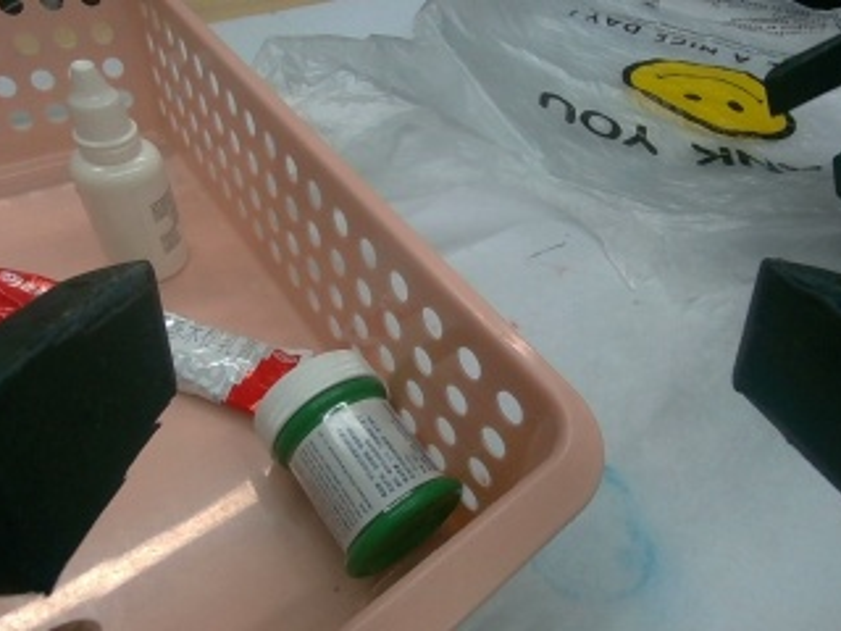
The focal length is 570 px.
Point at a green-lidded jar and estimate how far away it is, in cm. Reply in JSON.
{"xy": [382, 492], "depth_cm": 14.8}
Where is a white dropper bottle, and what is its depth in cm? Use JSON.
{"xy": [116, 169], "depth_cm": 19.6}
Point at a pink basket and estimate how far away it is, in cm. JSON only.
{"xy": [206, 553], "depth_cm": 16.9}
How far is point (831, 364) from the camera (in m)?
0.07
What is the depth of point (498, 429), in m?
0.14
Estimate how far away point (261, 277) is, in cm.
24.1
